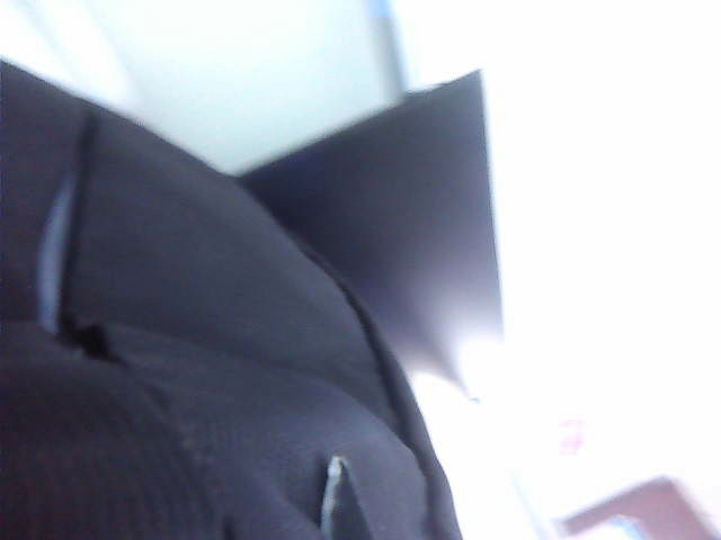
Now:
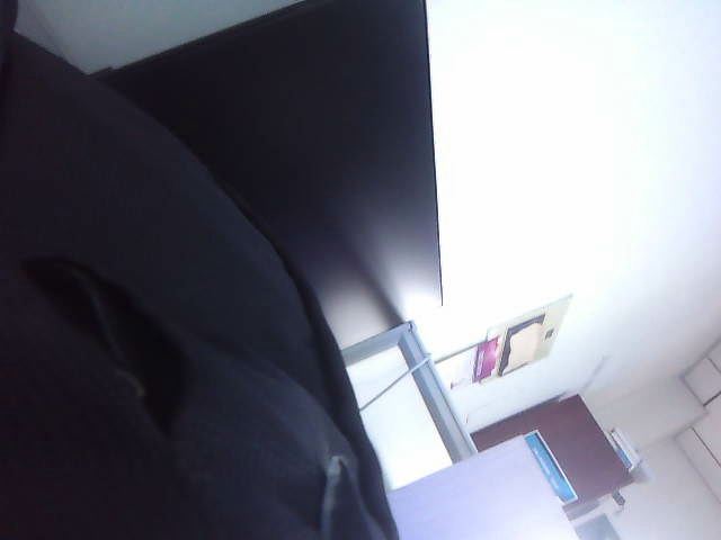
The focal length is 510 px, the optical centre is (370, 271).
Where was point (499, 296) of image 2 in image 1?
[579, 371]
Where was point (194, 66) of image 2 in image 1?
[283, 173]
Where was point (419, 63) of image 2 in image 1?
[485, 152]
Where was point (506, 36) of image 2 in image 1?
[565, 118]
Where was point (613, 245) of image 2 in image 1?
[699, 313]
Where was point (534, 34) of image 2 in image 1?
[593, 113]
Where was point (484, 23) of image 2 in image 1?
[543, 108]
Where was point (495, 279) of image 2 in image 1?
[573, 353]
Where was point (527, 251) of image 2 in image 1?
[605, 322]
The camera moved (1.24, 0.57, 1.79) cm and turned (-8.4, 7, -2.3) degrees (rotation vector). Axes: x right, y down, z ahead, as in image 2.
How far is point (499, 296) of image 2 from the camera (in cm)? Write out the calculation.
Match in image 1: (579, 371)
Lens distortion: small
Corrected for the turn = (579, 371) rotated by (8.4, -7, 2.3) degrees = (504, 299)
Shift in x = 504 − 499 = 5 px, too small to triangulate
Depth ≈ 119.9 cm
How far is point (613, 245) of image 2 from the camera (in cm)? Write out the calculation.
Match in image 1: (699, 313)
Lens distortion: small
Corrected for the turn = (699, 313) rotated by (8.4, -7, 2.3) degrees = (616, 249)
Shift in y = 249 − 245 = 4 px, too small to triangulate
Depth ≈ 122.0 cm
